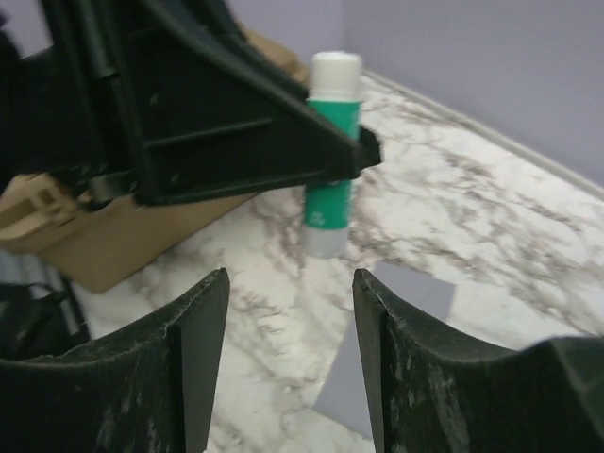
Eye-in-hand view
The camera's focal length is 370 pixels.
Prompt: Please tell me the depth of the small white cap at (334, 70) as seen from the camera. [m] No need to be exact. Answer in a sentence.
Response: From the viewpoint of this photo, the small white cap at (334, 70) is 0.13 m away.

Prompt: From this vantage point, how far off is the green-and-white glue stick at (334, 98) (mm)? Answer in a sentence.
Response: Seen from the camera, the green-and-white glue stick at (334, 98) lies at a depth of 128 mm.

